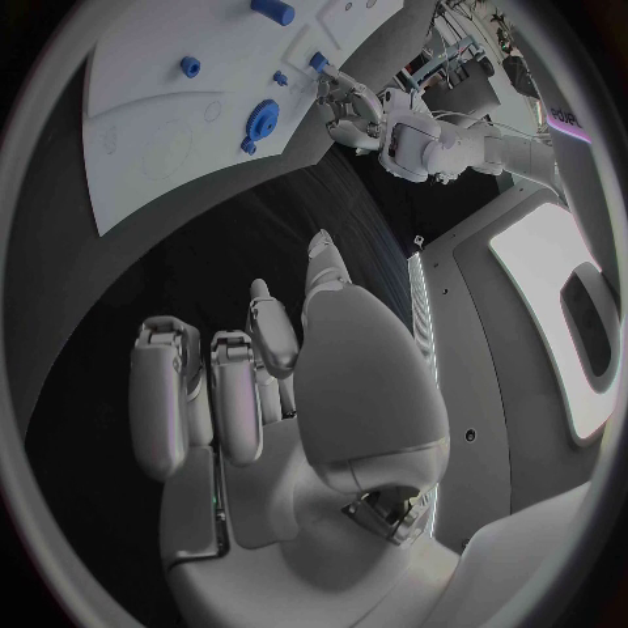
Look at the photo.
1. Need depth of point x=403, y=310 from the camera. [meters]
About 1.633 m.
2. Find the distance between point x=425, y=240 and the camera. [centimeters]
About 223.4 cm.
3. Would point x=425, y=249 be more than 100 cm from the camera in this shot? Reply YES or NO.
YES.
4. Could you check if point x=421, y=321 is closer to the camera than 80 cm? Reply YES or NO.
NO.
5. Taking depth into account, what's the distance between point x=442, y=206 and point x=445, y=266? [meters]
About 0.737 m.
